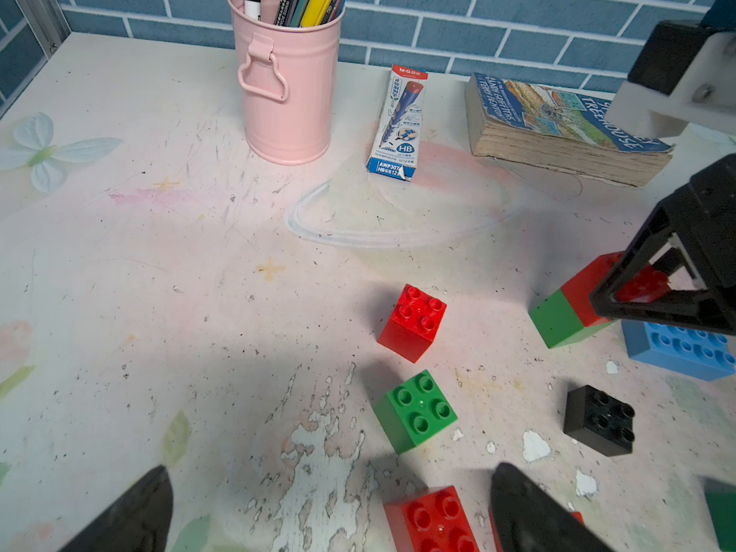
Question: If a visual-servo error is the pink cup's pixel position minus the small green brick at <413, 410>'s, does the x part of that error point left or right? Format: JSON
Answer: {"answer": "left"}

Question: Suppose the pink cup is rotated so it points at the small green brick at <413, 410>. Does it then point left or right in the camera's view? Format: JSON
Answer: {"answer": "right"}

Question: Trimming the image from the bottom edge upward, which of the pink cup or the small green brick at <413, 410> stays visible longer? Format: JSON
Answer: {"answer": "the pink cup"}

Question: If a scanner read this picture from top to bottom, which of the pink cup or the small green brick at <413, 410> would get scanned first? Format: JSON
Answer: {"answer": "the pink cup"}

